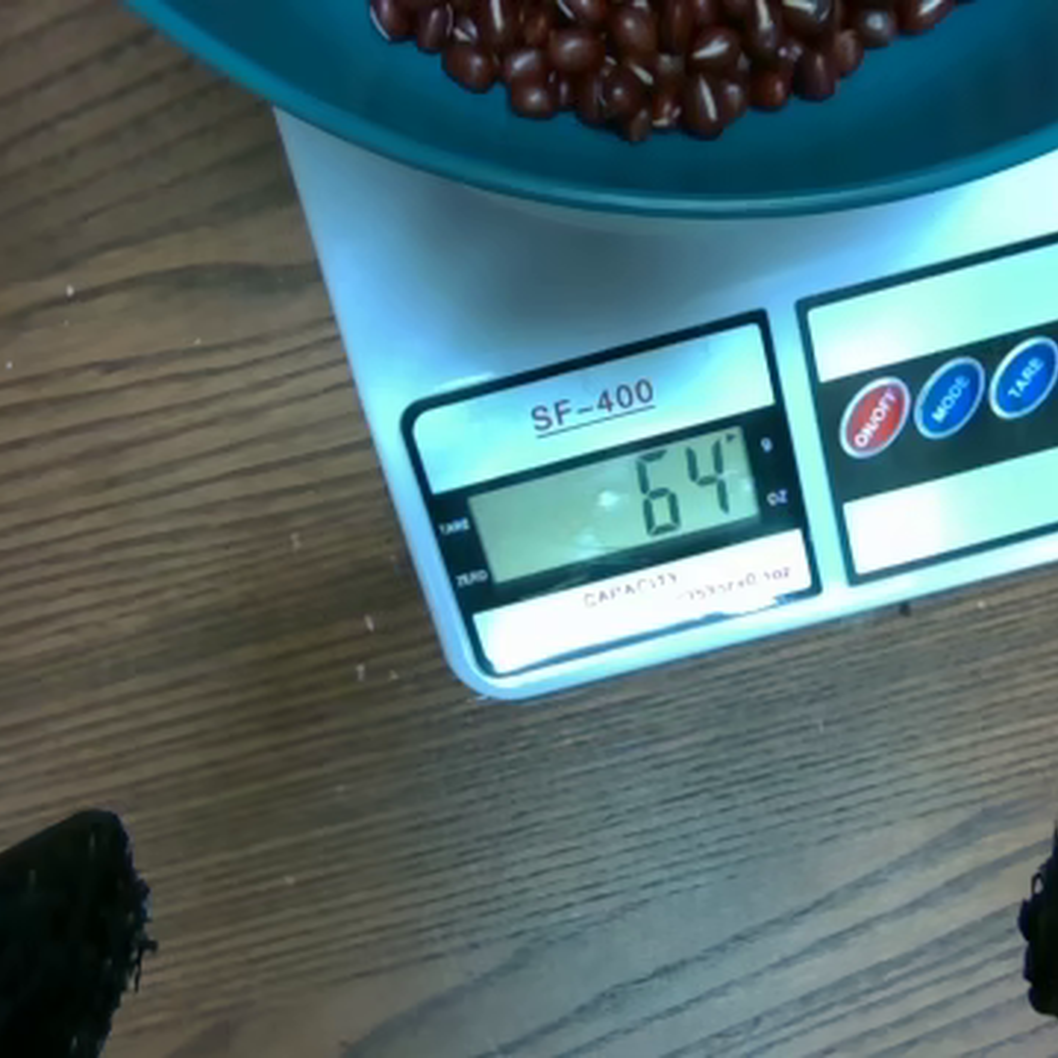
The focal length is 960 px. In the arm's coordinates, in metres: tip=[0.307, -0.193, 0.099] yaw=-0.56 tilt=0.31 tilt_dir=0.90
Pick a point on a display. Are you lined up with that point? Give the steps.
Display: pixel (674, 489)
Where the gripper would land: (588, 633)
Offset right in the image ≈ 0.015 m
Offset up in the image ≈ 0.028 m
Image right, in the arm's axes = (cos(yaw), sin(yaw)) = (cos(-0.56), sin(-0.56)) = (0.847, -0.531)
Image up, in the arm's axes = (-sin(yaw), cos(yaw)) = (0.531, 0.847)
Move = offset right × image right + offset up × image up = 0.015 × (0.847, -0.531) + 0.028 × (0.531, 0.847) = (0.028, 0.016) m
Goal = tip + move = (0.307, -0.193) + (0.028, 0.016) = (0.335, -0.177) m
Distance to move = √(0.028² + 0.016²) = 0.032 m
Lined up (within 0.02 m)? 0.032 ≥ 0.02, so no
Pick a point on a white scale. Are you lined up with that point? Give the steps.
White scale: pixel (739, 427)
Where the gripper would land: (588, 633)
Offset right in the image ≈ 0.028 m
Offset up in the image ≈ 0.040 m
Image right, in the arm's axes = (cos(yaw), sin(yaw)) = (cos(-0.56), sin(-0.56)) = (0.847, -0.531)
Image up, in the arm's axes = (-sin(yaw), cos(yaw)) = (0.531, 0.847)
Move = offset right × image right + offset up × image up = 0.028 × (0.847, -0.531) + 0.040 × (0.531, 0.847) = (0.045, 0.019) m
Goal = tip + move = (0.307, -0.193) + (0.045, 0.019) = (0.352, -0.174) m
Distance to move = √(0.045² + 0.019²) = 0.049 m
Lined up (within 0.02 m)? 0.049 ≥ 0.02, so no
